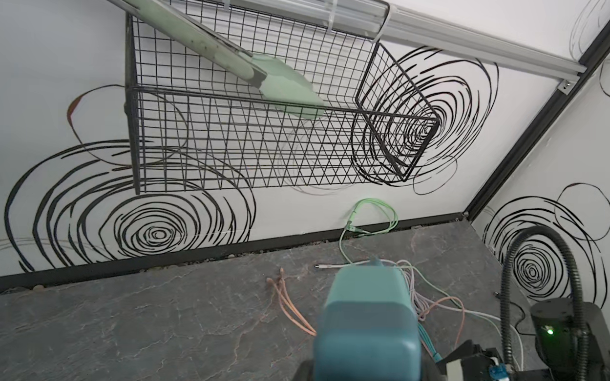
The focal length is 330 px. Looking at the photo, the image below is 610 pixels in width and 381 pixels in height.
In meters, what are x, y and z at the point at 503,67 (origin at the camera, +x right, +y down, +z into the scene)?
(0.372, -0.216, 0.552)

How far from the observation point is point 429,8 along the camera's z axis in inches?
17.00

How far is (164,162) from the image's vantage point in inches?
20.13

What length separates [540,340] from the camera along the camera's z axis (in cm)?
32.2

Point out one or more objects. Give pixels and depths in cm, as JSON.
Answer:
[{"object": "teal plug", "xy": [366, 347], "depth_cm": 7.6}]

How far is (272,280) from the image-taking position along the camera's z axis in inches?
23.36

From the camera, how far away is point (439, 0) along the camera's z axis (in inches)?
16.83

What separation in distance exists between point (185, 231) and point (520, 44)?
65.4cm

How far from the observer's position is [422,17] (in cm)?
40.8

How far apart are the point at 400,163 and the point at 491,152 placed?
0.262 meters

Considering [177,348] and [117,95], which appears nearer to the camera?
[117,95]

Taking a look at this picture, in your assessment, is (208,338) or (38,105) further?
(208,338)

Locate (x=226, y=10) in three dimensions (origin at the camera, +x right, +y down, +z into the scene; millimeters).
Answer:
(-74, -169, 350)

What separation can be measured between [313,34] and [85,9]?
224 mm

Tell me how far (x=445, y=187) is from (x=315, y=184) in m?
0.359

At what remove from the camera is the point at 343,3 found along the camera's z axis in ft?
1.198

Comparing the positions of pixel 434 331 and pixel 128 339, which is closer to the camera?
pixel 128 339

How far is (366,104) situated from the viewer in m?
0.534
